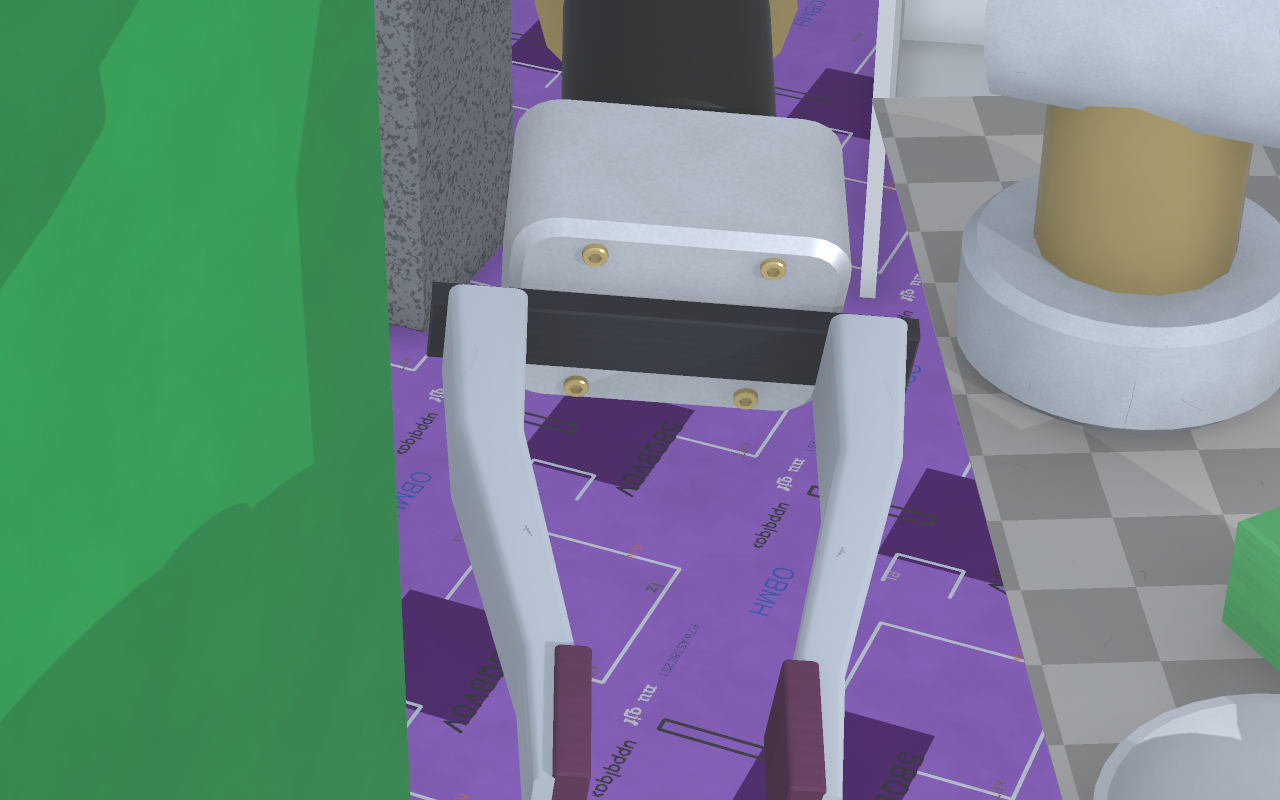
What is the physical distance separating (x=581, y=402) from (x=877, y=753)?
1.627ft

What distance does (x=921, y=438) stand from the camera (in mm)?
2356

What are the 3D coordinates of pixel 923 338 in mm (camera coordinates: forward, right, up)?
(2483, 250, 54)

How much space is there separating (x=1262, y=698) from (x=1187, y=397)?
14.2cm

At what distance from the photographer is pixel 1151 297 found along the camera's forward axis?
2.543 feet

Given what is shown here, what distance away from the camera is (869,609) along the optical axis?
7.107 feet

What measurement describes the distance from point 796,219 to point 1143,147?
9.49 inches

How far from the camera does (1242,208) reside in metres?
0.785

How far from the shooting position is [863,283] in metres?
2.524

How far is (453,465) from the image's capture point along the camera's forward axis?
519 millimetres

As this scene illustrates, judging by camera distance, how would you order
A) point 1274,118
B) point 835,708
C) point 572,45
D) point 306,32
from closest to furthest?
point 835,708
point 572,45
point 1274,118
point 306,32

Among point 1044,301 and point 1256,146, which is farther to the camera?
point 1256,146

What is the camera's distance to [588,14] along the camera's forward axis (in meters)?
0.588

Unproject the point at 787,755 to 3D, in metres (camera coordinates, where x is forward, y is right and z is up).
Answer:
(0.468, 0.024, -0.059)

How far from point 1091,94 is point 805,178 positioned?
22.2cm

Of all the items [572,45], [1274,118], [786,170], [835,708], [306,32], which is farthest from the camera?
[306,32]

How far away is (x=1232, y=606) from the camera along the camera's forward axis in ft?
2.317

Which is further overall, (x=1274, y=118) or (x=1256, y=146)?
(x=1256, y=146)

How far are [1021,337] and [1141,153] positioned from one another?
0.203ft

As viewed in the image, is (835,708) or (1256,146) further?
(1256,146)

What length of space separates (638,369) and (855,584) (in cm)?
7.6

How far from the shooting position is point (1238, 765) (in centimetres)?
64.9

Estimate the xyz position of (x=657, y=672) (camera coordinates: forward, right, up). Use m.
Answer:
(2.101, 0.013, -0.203)
